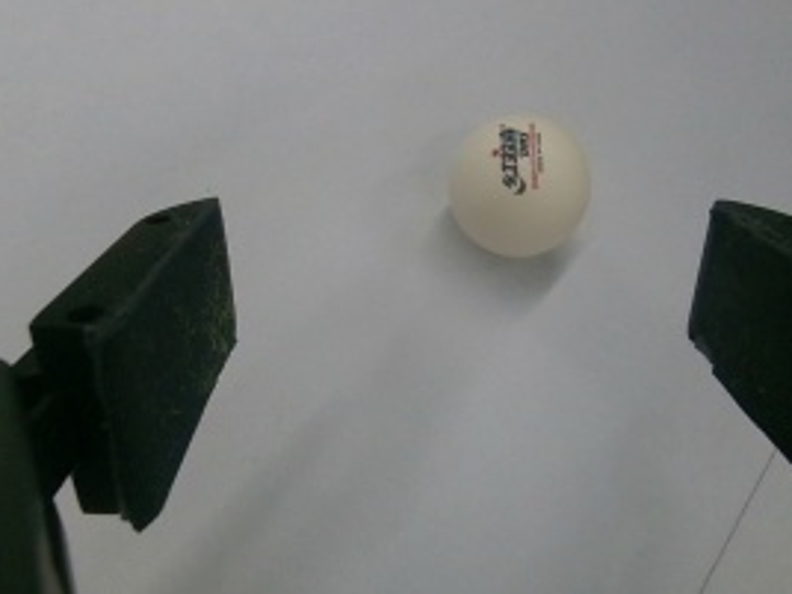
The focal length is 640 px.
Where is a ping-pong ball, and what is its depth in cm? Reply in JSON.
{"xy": [521, 190], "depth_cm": 16.4}
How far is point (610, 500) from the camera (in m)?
0.163
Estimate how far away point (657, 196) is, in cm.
22.0
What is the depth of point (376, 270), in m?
0.184
